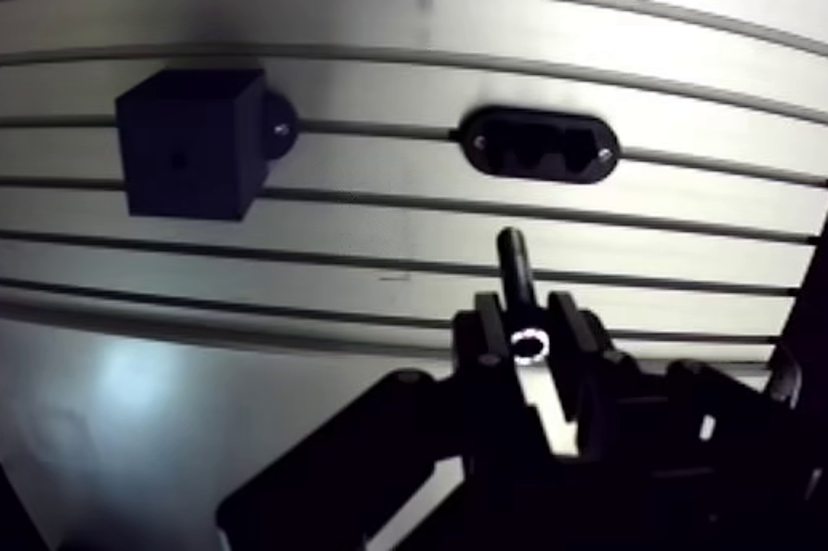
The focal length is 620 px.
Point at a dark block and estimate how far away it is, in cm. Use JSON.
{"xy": [188, 143], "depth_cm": 32.4}
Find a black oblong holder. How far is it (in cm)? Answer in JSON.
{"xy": [538, 143], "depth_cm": 37.0}
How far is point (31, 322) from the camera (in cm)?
46.7
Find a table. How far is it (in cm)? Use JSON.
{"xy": [380, 48], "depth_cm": 36.9}
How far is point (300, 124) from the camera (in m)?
0.388
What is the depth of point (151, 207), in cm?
34.4
